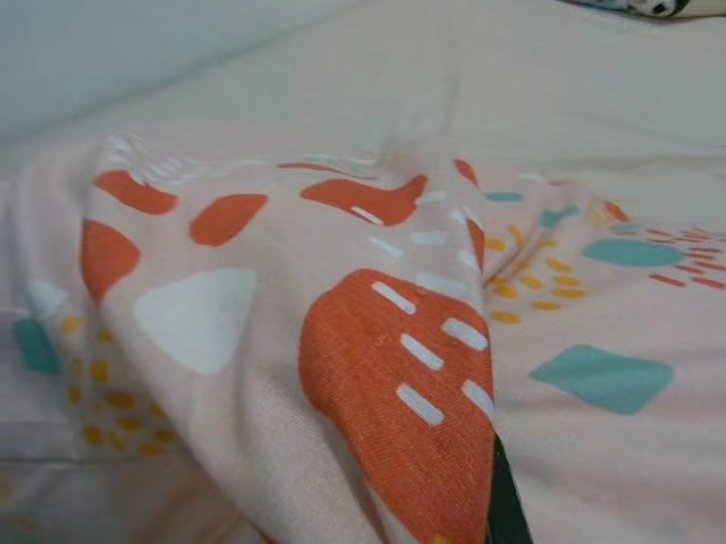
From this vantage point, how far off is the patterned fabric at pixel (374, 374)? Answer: roughly 80mm
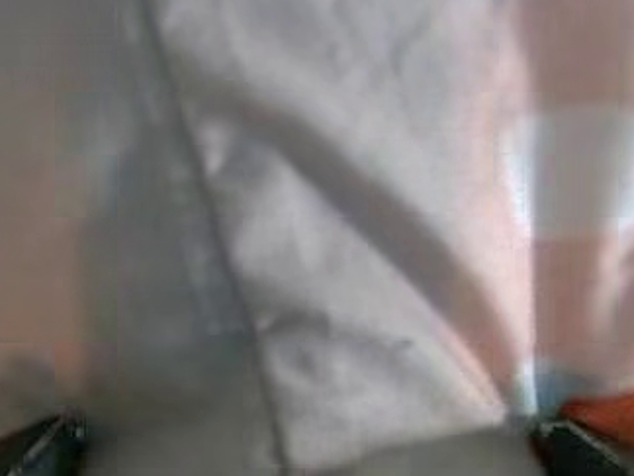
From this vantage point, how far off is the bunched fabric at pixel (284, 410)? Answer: roughly 85mm
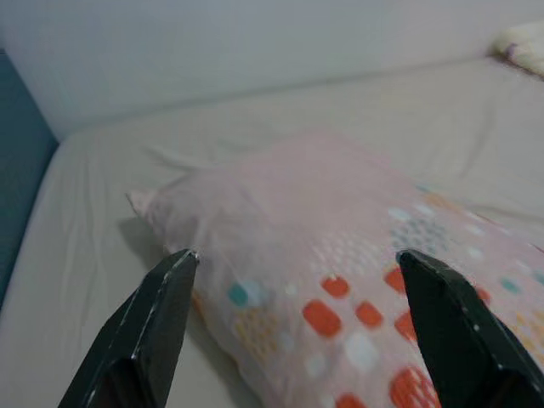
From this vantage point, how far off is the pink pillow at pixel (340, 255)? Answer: roughly 339mm
